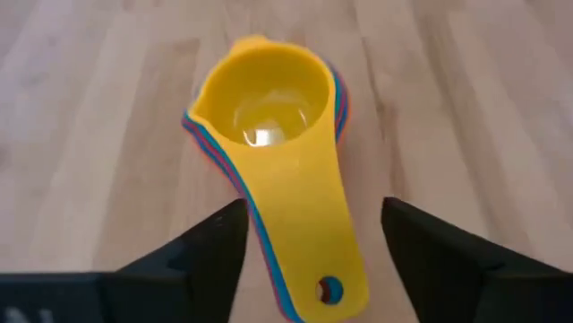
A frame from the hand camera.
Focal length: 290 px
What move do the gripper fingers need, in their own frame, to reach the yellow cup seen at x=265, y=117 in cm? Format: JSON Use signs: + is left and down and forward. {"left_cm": 2.3, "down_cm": -2.5, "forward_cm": 5.8}
